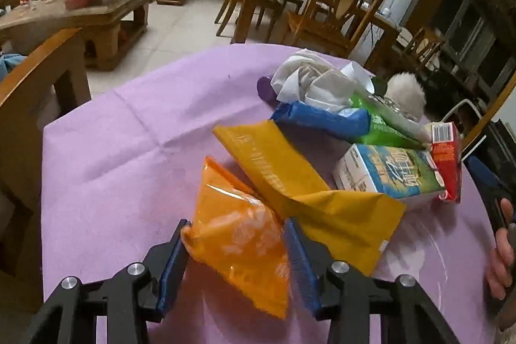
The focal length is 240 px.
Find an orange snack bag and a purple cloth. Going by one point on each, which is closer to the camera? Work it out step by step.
Orange snack bag: pixel (240, 243), depth: about 10.0 cm
Purple cloth: pixel (121, 148), depth: about 14.4 cm
Compare the depths: 10.0 < 14.4
Closer: orange snack bag
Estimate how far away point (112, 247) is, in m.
0.105
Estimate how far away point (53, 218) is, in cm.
10.1
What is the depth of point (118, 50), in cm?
129.3
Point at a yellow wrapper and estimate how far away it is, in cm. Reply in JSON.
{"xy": [293, 185], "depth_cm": 13.2}
